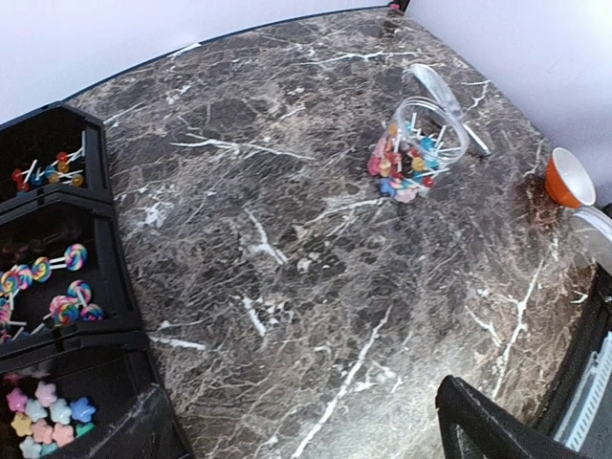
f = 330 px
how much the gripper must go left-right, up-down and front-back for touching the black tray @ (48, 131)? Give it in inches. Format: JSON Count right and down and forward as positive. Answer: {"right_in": -10.8, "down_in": -2.9, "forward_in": 9.0}
